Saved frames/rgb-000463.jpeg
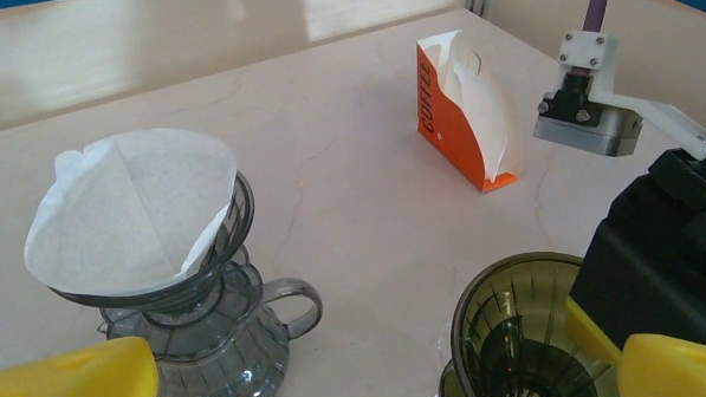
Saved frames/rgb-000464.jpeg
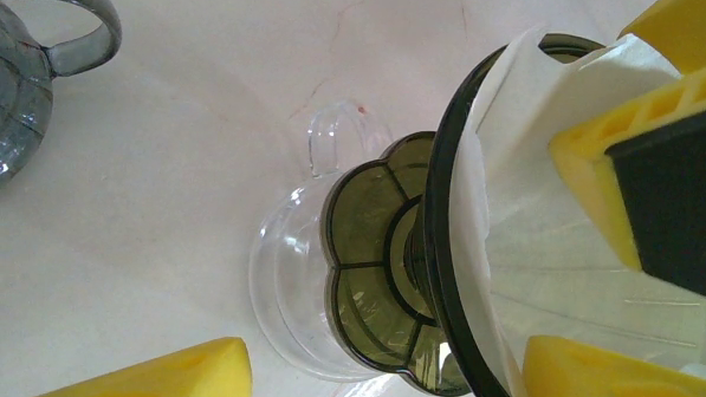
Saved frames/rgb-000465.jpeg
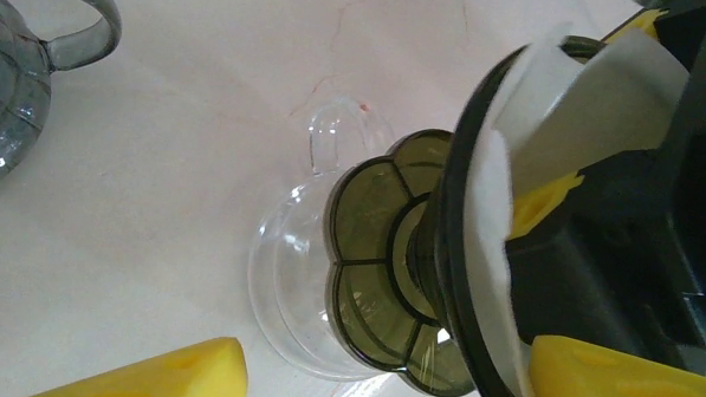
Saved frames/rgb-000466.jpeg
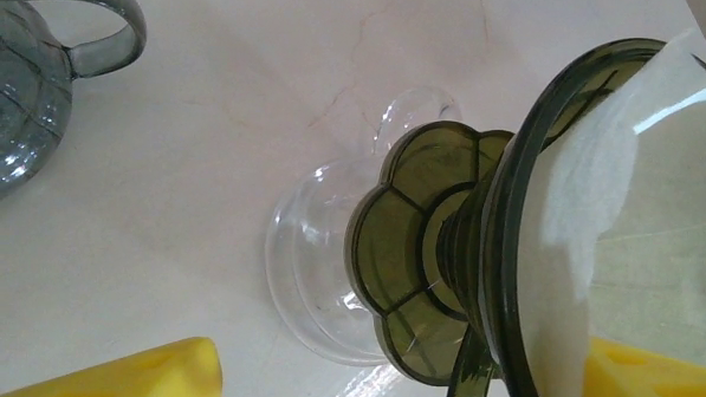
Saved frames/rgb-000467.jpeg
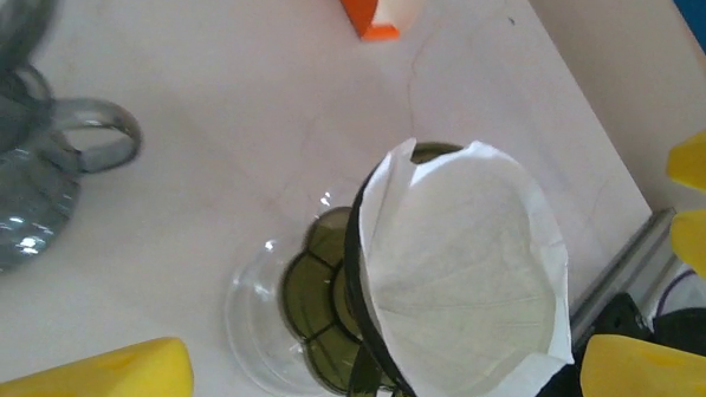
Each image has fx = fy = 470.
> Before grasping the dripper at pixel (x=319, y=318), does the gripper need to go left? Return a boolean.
true
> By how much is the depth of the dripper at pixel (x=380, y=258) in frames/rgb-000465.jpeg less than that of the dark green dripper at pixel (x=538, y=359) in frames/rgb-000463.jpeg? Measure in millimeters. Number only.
100
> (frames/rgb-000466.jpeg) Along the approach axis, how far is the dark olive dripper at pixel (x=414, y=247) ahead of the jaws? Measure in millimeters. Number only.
65
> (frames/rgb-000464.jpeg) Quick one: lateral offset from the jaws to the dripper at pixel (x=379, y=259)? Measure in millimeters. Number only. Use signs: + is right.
-2
